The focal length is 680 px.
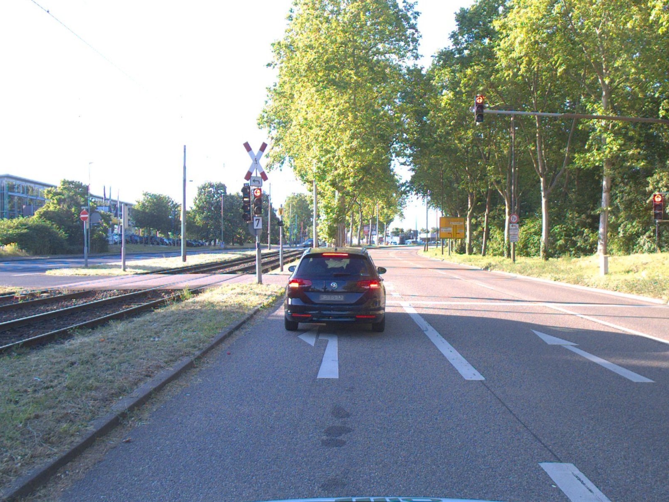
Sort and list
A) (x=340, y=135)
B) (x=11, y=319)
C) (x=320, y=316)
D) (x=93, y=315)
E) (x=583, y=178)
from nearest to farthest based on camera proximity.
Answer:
(x=320, y=316) < (x=11, y=319) < (x=93, y=315) < (x=340, y=135) < (x=583, y=178)

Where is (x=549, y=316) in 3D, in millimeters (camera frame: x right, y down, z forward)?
(4839, 1393, 15100)

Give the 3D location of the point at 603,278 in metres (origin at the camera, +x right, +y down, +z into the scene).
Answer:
(10.43, 1.03, 25.94)

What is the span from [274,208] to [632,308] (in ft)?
68.3

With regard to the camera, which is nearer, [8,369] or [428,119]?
[8,369]

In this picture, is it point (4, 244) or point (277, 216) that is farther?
point (4, 244)

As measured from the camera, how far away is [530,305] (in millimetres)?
17574

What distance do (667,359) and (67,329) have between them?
1065 cm

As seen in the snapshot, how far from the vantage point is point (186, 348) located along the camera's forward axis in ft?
30.0

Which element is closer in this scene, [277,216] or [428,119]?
[277,216]

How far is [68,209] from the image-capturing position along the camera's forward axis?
7862 centimetres

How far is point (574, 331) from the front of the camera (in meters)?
12.4

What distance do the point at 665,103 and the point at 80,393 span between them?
35.5 metres

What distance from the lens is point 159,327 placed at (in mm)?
11499

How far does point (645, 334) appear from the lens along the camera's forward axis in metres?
12.0

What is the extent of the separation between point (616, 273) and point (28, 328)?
22468 millimetres

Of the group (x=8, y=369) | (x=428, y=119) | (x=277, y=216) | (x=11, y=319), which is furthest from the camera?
(x=428, y=119)

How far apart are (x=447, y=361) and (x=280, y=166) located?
61.2 metres

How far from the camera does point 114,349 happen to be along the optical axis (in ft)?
28.9

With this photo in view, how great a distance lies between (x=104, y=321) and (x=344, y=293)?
5263 millimetres

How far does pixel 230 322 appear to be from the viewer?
40.3 feet

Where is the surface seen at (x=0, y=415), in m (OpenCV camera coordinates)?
(-2.48, 1.16, 5.10)

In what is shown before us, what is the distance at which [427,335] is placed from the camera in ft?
38.3
